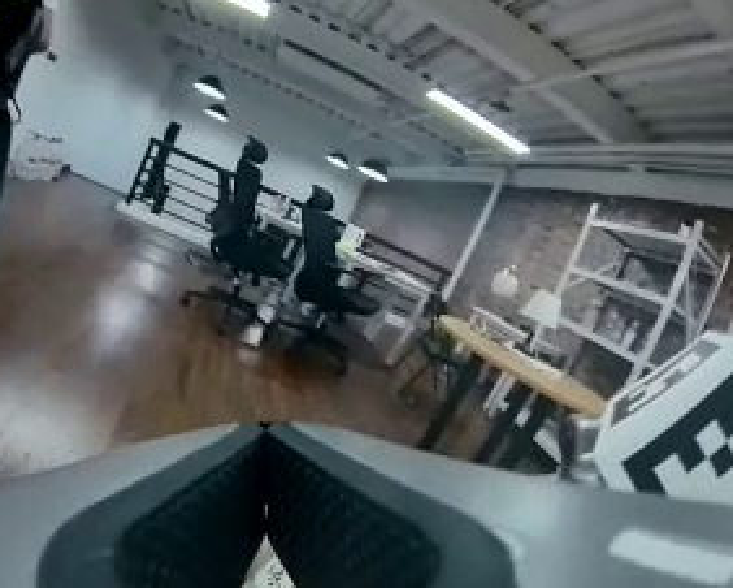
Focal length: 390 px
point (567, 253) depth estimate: 3.50 m
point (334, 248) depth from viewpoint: 2.57 m
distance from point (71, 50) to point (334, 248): 3.16 m
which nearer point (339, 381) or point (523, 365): point (523, 365)
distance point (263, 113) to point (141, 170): 1.59 m
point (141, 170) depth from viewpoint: 3.42 m
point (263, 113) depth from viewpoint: 4.13 m
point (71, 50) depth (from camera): 2.55 m
